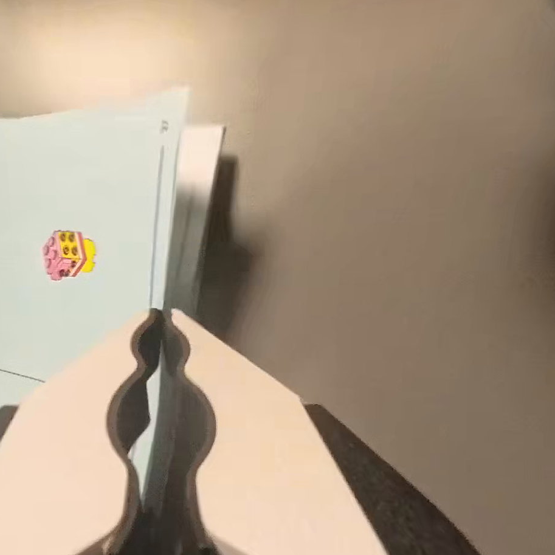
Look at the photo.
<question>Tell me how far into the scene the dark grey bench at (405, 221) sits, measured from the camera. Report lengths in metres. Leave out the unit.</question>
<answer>0.191</answer>
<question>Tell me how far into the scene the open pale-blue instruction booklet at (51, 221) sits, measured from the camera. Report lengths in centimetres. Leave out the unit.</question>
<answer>18.9</answer>
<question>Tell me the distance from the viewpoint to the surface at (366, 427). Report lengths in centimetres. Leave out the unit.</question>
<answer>18.0</answer>
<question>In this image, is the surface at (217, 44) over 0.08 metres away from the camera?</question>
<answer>yes</answer>
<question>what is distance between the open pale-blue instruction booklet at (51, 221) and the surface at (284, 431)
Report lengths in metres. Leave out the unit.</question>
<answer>0.146</answer>
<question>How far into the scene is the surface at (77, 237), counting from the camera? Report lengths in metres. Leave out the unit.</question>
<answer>0.185</answer>
